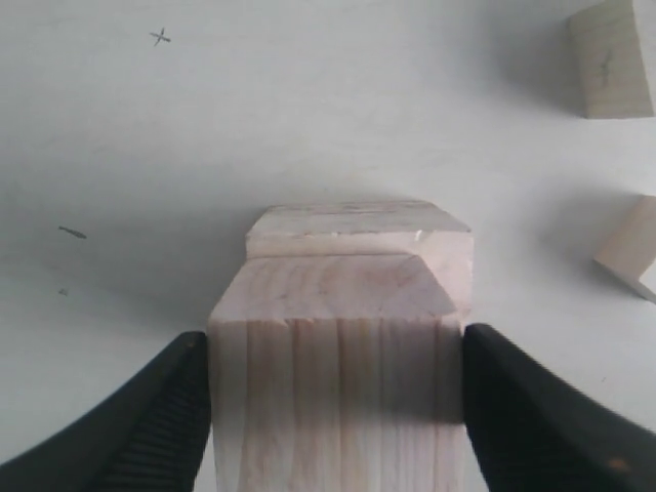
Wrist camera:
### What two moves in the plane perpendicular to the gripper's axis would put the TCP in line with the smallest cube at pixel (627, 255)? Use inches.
Right by 5.4 in; down by 0.8 in.

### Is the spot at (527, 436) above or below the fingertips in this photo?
Below.

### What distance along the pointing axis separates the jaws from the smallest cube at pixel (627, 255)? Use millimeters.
Around 111 mm.

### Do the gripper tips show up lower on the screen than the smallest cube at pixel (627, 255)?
Yes.

